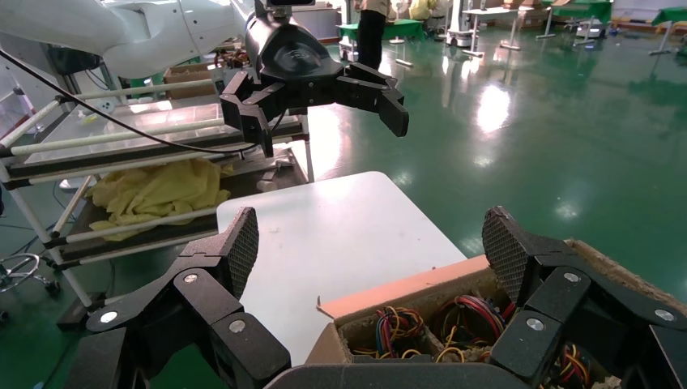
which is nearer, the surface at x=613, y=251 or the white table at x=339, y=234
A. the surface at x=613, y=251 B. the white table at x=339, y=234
B.
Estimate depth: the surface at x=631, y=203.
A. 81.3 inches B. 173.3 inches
A.
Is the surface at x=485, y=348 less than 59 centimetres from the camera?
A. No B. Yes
B.
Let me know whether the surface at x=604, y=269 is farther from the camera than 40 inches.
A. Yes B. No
B.
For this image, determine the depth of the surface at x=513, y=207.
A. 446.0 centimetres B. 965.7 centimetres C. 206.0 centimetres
C.
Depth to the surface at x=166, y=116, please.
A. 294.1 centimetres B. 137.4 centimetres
B.
